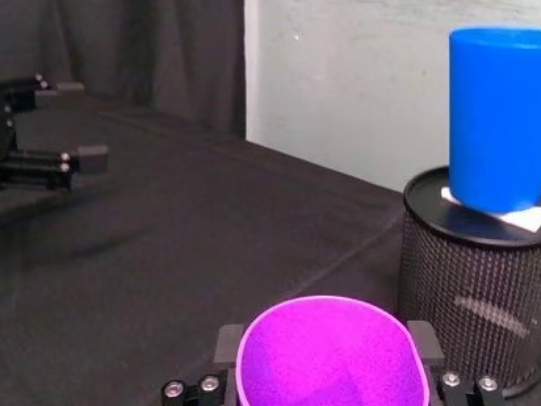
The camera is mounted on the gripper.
[INFO] the spot at pixel (437, 298) depth: 25.7 centimetres
[INFO] larger camera distance the spot at pixel (276, 214) or the spot at pixel (108, 62): the spot at pixel (108, 62)
[INFO] direct distance the spot at pixel (150, 30)–the spot at pixel (108, 62): 8.9 centimetres
[INFO] viewer distance to the spot at pixel (135, 283): 37.2 centimetres
[INFO] camera range to the spot at pixel (150, 30): 86.1 centimetres
[INFO] the spot at pixel (260, 340) camera range: 16.1 centimetres
